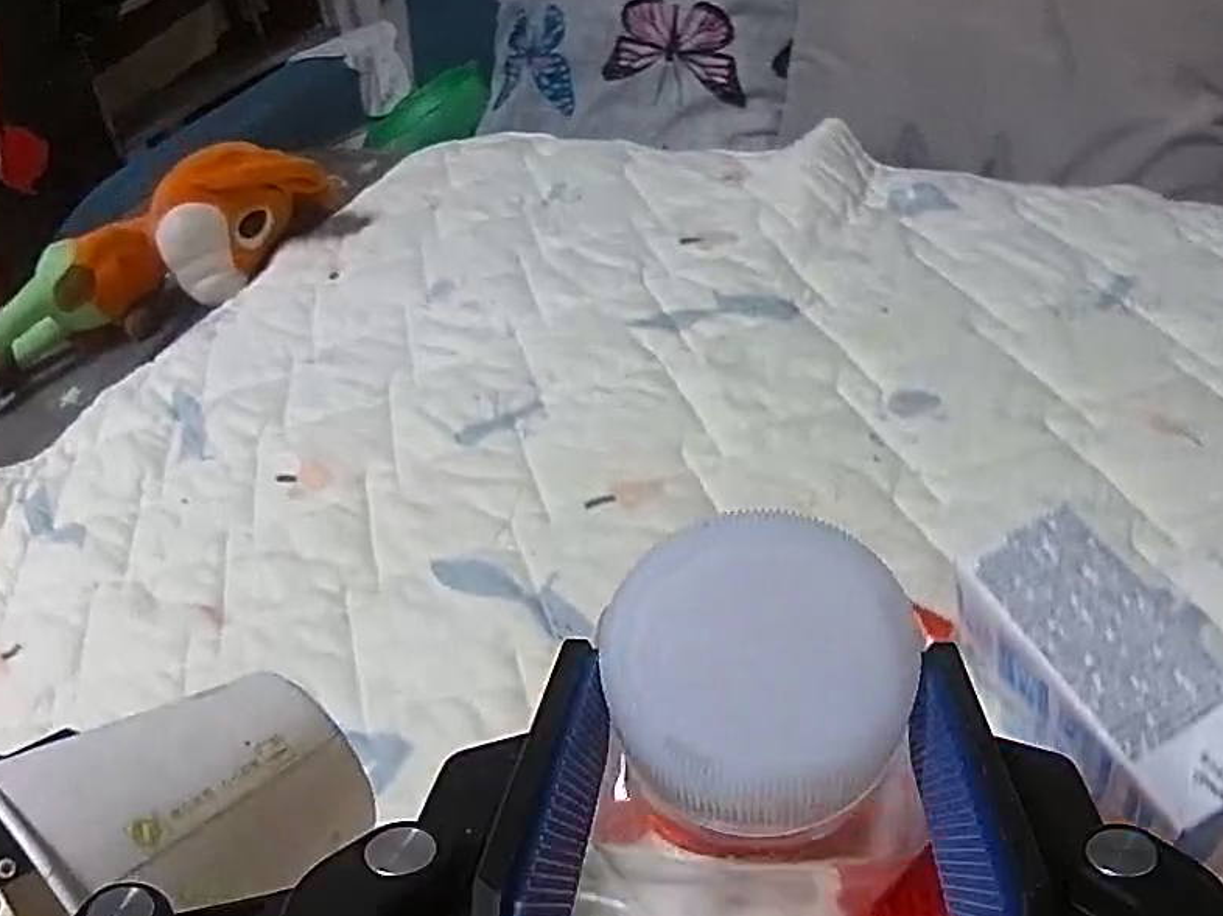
Looking at this image, is the orange plush toy placed to the right or the left of the ribbed white cap located at <763, 653>?
left
depth check: moving the orange plush toy to the ribbed white cap located at <763, 653>, does it go closer to the camera or farther from it?
closer
Compared with the ribbed white cap located at <763, 653>, is the orange plush toy down or up in the picture?
up
Does the width of the ribbed white cap located at <763, 653> fall short of 2.1 centimeters? Yes or no?
no
